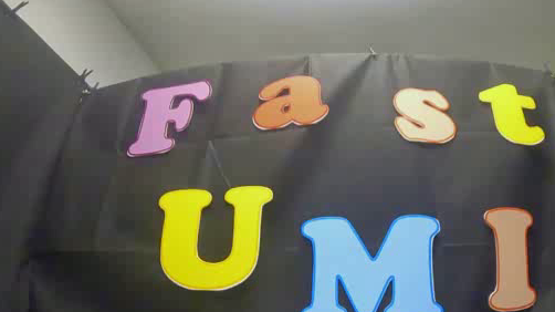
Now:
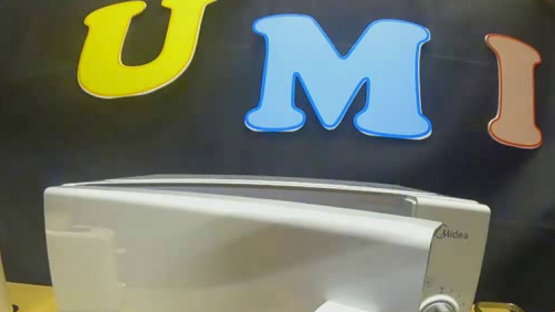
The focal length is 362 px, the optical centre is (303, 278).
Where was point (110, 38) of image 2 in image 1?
[185, 228]
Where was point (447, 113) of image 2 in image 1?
[456, 291]
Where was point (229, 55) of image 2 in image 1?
[283, 251]
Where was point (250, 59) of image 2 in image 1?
[301, 260]
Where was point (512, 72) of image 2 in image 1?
[508, 243]
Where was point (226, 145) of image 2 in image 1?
out of view
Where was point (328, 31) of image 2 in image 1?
[361, 234]
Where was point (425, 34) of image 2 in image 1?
[435, 226]
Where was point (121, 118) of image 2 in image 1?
[201, 302]
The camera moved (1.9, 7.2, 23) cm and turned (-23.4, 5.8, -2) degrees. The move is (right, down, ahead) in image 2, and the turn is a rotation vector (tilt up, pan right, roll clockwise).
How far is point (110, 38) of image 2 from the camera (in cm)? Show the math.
In image 1: (185, 228)
Lens distortion: too large to triangulate
Estimated depth ≈ 49.5 cm
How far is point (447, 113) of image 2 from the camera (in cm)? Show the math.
In image 1: (456, 291)
Lens distortion: too large to triangulate
Estimated depth ≈ 56.7 cm
